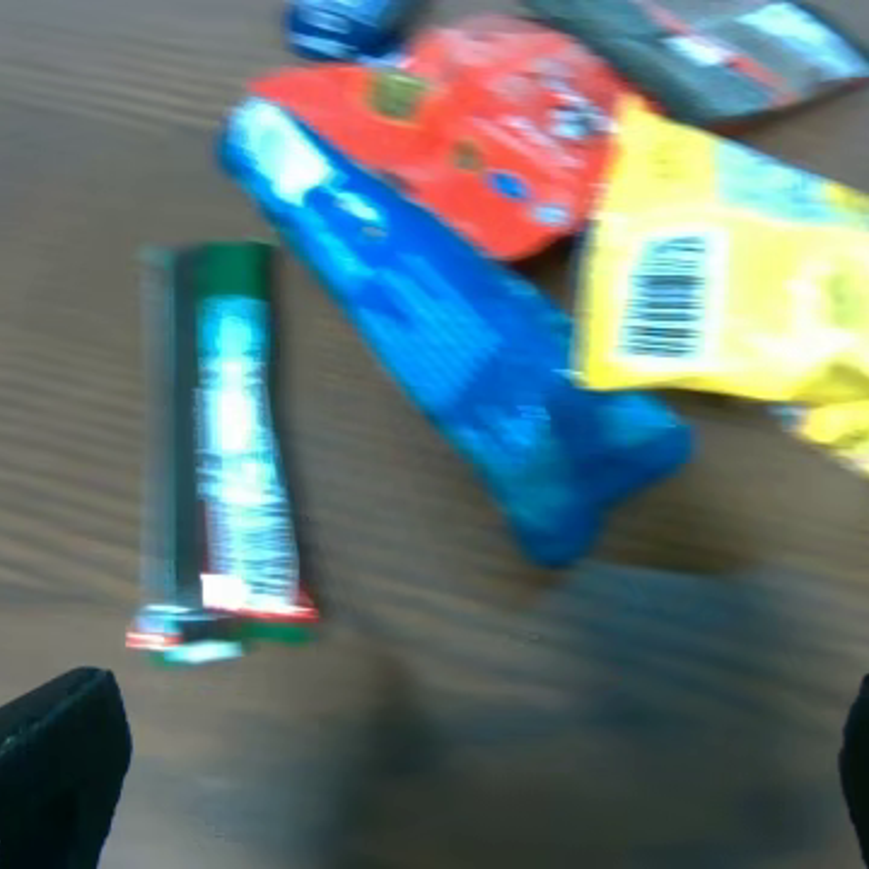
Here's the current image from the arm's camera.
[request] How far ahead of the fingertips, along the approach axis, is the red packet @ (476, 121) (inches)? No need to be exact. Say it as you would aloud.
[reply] Seven inches.
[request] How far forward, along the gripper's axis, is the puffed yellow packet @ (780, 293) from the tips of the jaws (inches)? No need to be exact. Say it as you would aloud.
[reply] Five inches.
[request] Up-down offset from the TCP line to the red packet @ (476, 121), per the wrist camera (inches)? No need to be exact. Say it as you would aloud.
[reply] Up two inches.
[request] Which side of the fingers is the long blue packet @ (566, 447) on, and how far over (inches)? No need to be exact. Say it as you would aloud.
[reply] Right one inch.
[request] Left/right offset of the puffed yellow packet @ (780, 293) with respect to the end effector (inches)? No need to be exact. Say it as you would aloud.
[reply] Right three inches.
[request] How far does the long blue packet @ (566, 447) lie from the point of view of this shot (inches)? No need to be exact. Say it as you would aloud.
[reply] Eight inches.
